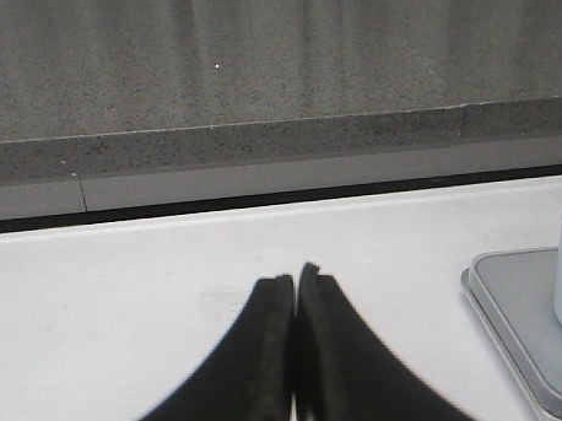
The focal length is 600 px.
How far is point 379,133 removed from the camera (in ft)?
1.938

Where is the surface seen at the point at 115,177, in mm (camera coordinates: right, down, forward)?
(-158, -32, 580)

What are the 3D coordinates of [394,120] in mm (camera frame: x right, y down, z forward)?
(112, -88, 586)

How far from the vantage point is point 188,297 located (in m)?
0.507

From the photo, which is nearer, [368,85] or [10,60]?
[368,85]

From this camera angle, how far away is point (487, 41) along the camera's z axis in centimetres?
75.4

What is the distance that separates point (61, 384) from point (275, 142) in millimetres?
278

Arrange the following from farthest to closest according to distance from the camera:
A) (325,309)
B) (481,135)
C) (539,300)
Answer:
(481,135), (539,300), (325,309)

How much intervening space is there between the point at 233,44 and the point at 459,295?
1.425 ft

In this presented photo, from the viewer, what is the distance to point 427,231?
1.893 ft

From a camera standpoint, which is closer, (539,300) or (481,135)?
(539,300)

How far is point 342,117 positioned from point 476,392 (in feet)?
0.900

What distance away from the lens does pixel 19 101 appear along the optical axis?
2.013ft

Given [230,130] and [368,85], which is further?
[368,85]

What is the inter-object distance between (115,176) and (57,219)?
76 millimetres

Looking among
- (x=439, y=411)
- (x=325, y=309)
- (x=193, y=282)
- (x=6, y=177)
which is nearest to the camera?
(x=439, y=411)

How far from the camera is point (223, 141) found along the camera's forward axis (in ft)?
1.870

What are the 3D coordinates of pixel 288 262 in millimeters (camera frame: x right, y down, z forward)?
(7, 46, 543)

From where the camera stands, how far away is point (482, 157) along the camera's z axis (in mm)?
639

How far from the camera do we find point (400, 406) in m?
0.074

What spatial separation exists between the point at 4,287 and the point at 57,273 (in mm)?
42

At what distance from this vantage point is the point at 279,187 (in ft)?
2.026

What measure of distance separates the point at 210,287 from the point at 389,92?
0.276 meters
